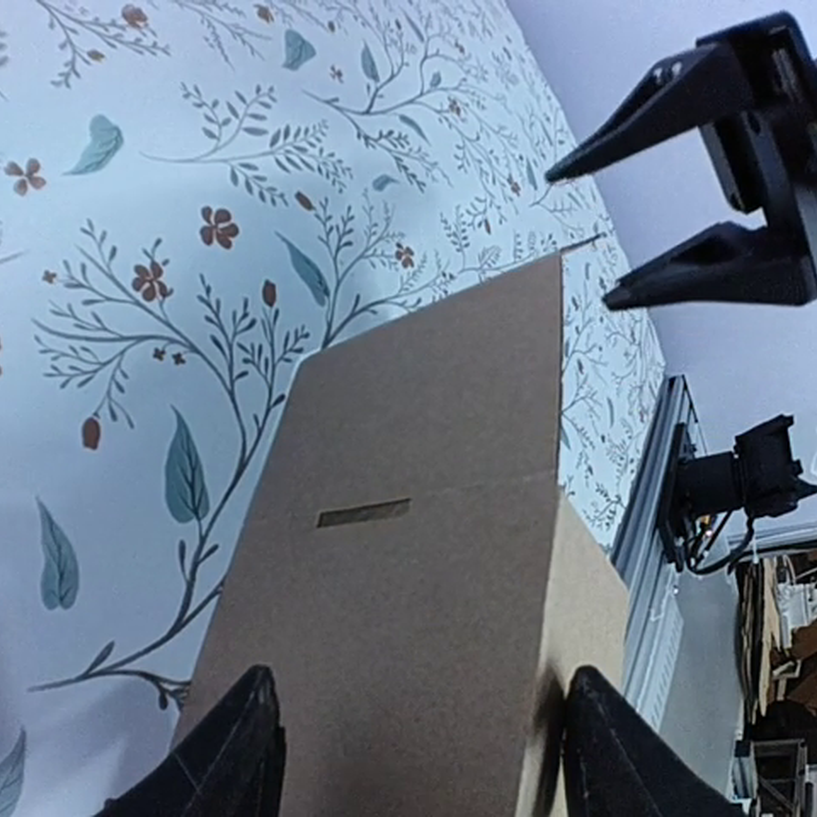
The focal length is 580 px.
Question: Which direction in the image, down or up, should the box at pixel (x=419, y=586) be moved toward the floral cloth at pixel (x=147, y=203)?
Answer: Up.

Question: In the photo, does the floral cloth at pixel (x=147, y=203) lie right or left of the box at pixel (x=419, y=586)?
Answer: Left.

